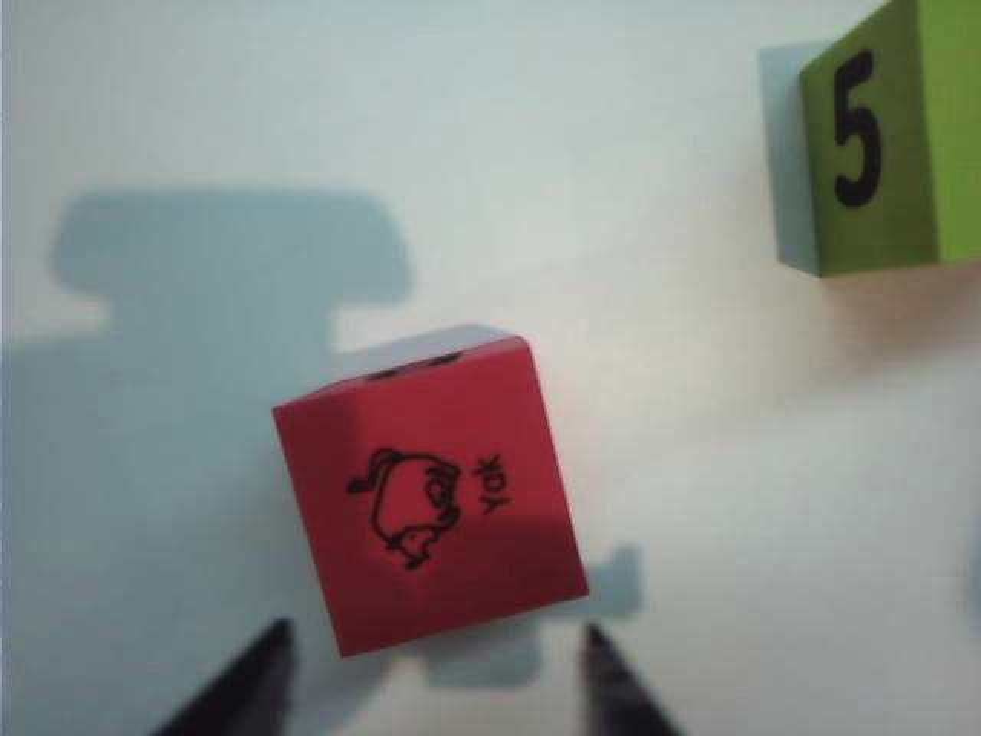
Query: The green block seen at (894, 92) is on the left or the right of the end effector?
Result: right
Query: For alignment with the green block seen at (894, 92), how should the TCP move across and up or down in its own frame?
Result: right by 85 mm, up by 60 mm
